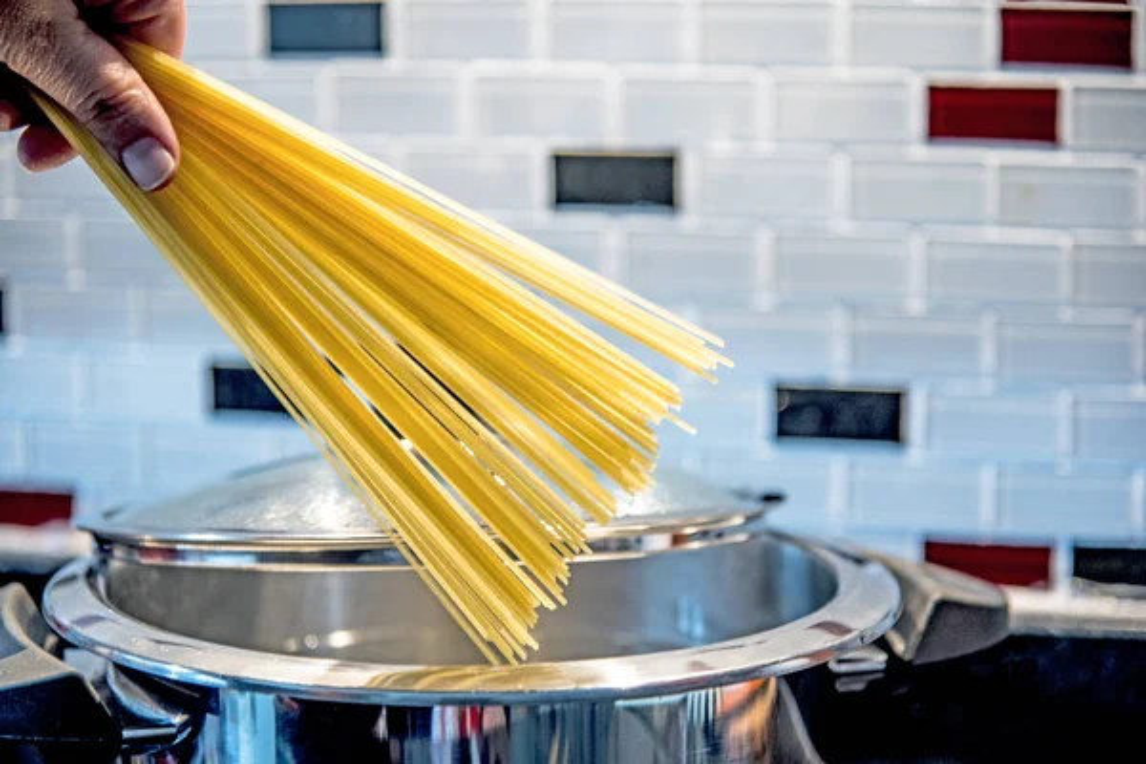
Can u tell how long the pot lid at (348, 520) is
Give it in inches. It's 8.9 inches long.
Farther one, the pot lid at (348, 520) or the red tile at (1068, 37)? It's the red tile.
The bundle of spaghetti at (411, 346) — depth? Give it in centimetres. About 50.8 centimetres from the camera.
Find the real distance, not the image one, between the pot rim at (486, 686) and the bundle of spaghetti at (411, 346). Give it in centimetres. That's roughly 9.6 centimetres.
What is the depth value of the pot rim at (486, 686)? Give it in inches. It's roughly 19.5 inches from the lens.
